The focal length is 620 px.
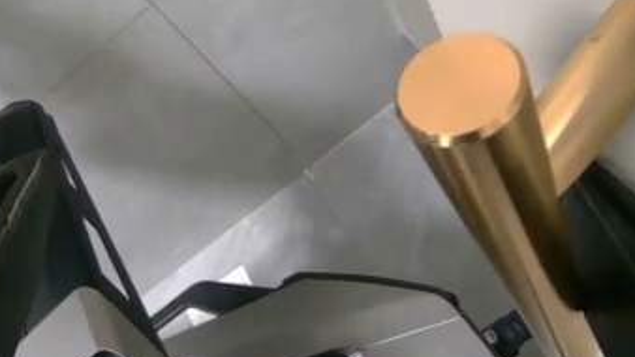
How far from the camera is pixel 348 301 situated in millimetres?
596

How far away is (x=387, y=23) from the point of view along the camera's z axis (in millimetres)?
790

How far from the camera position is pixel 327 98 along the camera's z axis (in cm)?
83.6

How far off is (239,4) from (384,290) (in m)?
0.34

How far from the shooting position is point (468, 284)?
73.7 centimetres

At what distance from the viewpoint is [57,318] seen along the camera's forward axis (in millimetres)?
364

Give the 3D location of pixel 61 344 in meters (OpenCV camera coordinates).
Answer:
(-0.153, 0.099, 0.354)

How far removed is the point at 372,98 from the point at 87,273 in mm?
560

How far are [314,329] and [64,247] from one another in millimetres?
276

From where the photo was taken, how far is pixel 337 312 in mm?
594

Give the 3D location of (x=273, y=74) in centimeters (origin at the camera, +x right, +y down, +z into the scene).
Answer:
(-5.7, -12.9, 76.7)

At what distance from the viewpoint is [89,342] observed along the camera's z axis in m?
0.35

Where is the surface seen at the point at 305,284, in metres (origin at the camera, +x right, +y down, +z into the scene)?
(-0.014, 0.111, 0.644)

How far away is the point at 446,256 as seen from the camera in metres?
0.77

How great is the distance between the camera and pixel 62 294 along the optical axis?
0.38 m
